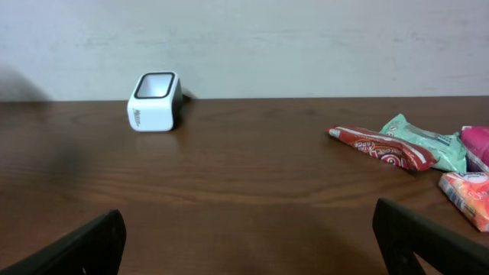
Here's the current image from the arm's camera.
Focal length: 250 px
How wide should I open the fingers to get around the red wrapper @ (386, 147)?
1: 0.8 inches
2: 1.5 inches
2
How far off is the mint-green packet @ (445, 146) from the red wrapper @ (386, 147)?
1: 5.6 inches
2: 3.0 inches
2
